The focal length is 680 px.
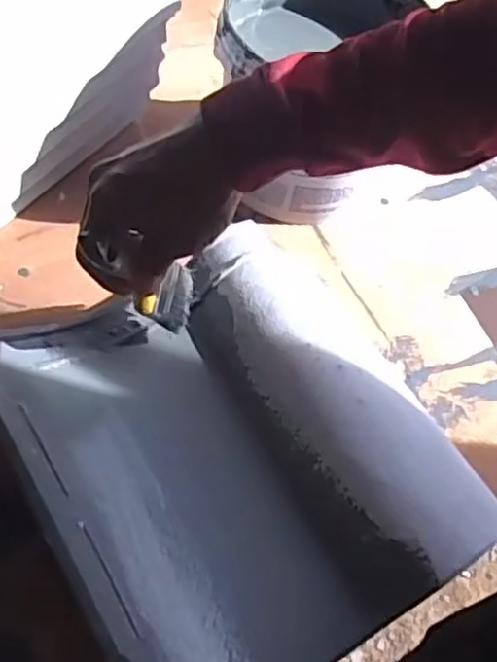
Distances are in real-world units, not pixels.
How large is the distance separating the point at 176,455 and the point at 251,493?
0.063 metres

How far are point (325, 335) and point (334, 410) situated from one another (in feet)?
0.256

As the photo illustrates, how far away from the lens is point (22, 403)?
491mm

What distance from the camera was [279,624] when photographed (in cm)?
47.7

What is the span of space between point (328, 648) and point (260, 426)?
158 millimetres

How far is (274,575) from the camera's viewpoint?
0.493m

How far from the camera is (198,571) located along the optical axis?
19.08 inches

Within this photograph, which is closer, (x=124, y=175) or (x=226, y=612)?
(x=124, y=175)

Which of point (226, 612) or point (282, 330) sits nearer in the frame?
point (226, 612)

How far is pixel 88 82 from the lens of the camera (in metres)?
0.605

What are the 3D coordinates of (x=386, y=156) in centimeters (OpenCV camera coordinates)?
(8.2, -10.6, 40.1)

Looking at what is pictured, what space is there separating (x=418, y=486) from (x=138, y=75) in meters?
0.471

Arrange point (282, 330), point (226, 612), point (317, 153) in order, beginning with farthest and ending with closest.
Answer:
point (282, 330) → point (226, 612) → point (317, 153)

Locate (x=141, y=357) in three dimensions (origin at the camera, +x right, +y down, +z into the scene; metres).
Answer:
(-0.089, 0.019, 0.565)

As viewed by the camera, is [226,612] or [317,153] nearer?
[317,153]

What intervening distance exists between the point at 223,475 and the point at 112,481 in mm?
84

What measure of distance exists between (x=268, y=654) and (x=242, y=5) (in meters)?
0.544

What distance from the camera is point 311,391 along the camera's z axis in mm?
531

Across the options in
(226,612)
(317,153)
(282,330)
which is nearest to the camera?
(317,153)

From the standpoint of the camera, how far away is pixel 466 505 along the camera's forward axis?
511 millimetres

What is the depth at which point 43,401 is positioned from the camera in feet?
1.661

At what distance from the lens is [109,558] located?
0.456m

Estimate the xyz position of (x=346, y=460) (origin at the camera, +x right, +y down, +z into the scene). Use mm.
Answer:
(72, 93, 514)
